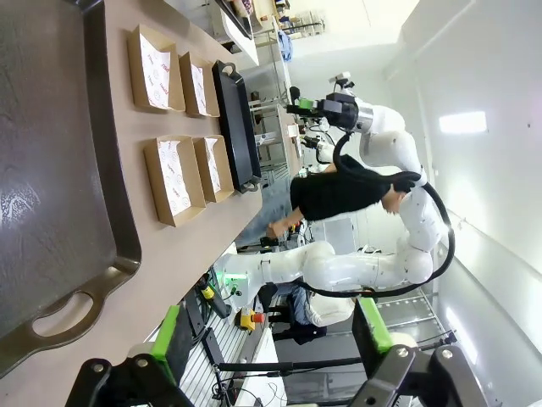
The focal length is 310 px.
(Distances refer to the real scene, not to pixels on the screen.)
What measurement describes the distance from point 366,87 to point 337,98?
14.744 feet

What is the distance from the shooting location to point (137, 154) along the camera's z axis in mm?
429

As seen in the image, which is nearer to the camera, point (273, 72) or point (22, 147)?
point (22, 147)

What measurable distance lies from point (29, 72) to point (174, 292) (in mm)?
386

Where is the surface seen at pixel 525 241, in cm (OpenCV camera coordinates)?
(208.8, 27.3, 187.9)

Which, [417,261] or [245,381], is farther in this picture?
[245,381]

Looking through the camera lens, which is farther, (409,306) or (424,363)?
(409,306)

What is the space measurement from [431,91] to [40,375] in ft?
13.777

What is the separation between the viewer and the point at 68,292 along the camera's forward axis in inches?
10.37

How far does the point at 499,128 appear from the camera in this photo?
210.4 centimetres

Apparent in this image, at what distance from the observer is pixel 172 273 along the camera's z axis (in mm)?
482

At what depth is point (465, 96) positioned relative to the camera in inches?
101.31

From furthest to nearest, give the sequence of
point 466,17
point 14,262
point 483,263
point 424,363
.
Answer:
point 483,263
point 466,17
point 14,262
point 424,363

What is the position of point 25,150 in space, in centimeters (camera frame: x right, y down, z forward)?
(-23.8, -5.6, 22.7)

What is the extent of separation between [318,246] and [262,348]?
1.805 ft

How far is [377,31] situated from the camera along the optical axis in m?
4.041

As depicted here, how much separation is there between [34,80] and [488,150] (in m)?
3.153

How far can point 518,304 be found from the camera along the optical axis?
1.936 meters

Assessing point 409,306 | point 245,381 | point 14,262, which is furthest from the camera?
point 409,306

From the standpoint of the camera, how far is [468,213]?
113.50 inches

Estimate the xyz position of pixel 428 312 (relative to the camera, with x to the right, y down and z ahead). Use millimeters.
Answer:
(2382, 1568, 4007)

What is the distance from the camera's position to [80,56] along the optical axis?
0.987ft

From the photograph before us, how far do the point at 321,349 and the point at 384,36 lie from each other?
4.628m
